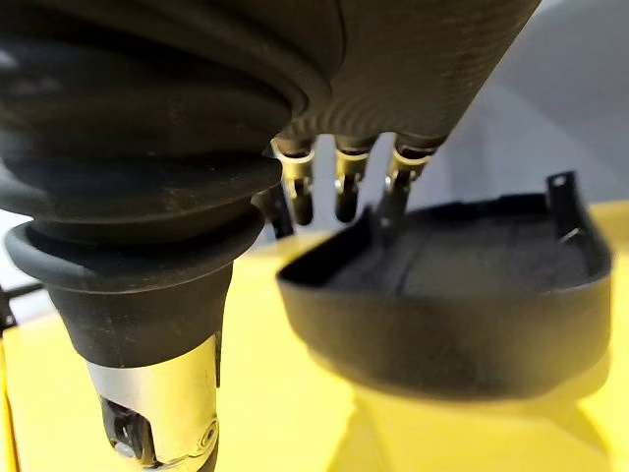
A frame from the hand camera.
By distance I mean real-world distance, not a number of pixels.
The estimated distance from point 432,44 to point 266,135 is 0.04 metres.
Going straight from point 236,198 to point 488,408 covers 0.13 metres.
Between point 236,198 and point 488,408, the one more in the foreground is point 236,198.
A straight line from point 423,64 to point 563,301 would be 0.11 metres long.
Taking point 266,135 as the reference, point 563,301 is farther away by 0.05 metres.
